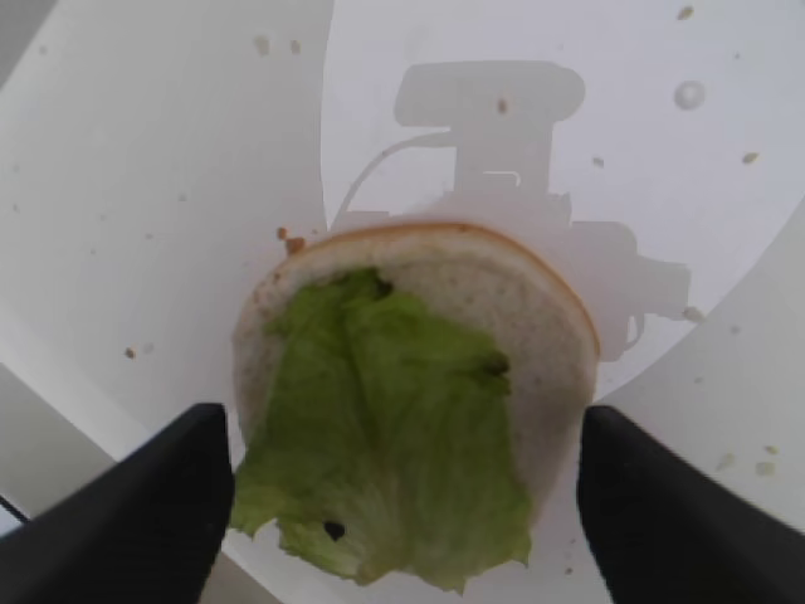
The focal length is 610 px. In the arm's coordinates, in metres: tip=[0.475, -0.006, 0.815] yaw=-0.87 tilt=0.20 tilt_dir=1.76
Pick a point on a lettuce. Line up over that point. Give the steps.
Lettuce: pixel (379, 462)
Going straight down, the gripper lands at: (413, 426)
Offset right in the picture ~ -0.009 m
Offset up in the picture ~ -0.012 m
Picture right, in the arm's axes = (cos(yaw), sin(yaw)) = (cos(-0.87), sin(-0.87)) = (0.645, -0.764)
Picture up, in the arm's axes = (-sin(yaw), cos(yaw)) = (0.764, 0.645)
Move = offset right * picture right + offset up * picture up = -0.009 * (0.645, -0.764) + (-0.012) * (0.764, 0.645) = (-0.015, -0.001) m
Goal = tip + move = (0.475, -0.006) + (-0.015, -0.001) = (0.460, -0.007) m
Distance to move = sqrt((-0.015)**2 + (-0.001)**2) = 0.015 m
Lined up to begin with (within 0.02 m)? 0.015 < 0.02, so yes
